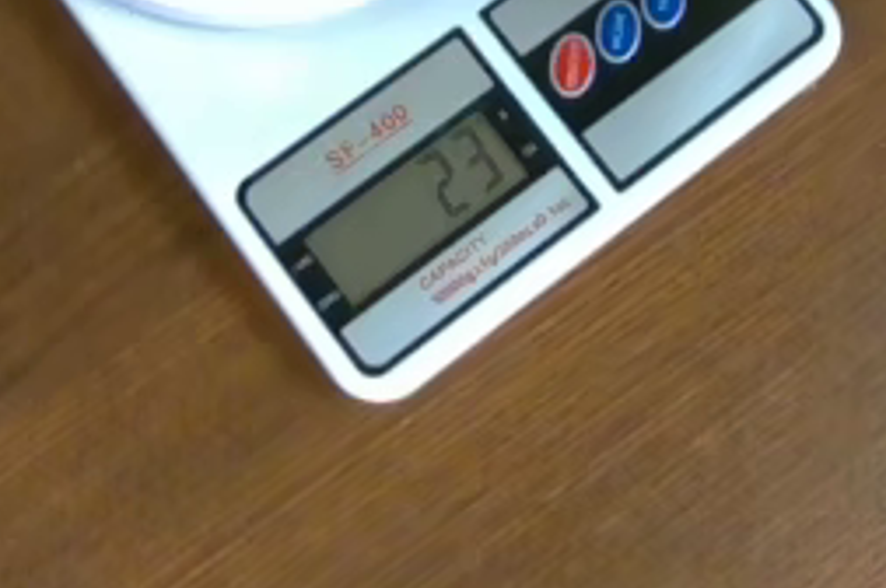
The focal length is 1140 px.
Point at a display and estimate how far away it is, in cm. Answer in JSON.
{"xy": [457, 173], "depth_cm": 27.4}
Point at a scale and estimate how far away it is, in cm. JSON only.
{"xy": [443, 64], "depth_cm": 27.7}
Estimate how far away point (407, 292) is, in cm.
26.6
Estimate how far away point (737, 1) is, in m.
0.284
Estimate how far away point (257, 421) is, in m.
0.275
